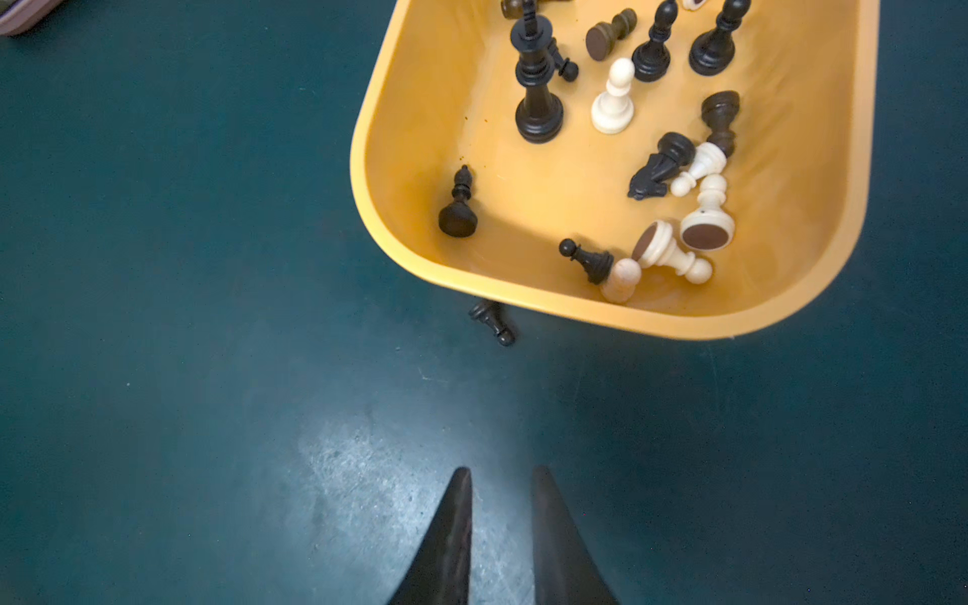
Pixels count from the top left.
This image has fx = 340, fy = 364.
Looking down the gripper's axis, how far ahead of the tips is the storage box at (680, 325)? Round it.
0.02 m.
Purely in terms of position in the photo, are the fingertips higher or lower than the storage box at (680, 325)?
Lower.
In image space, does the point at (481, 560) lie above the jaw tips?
No.
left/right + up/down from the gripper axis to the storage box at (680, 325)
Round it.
Right 0.05 m; up 0.04 m.
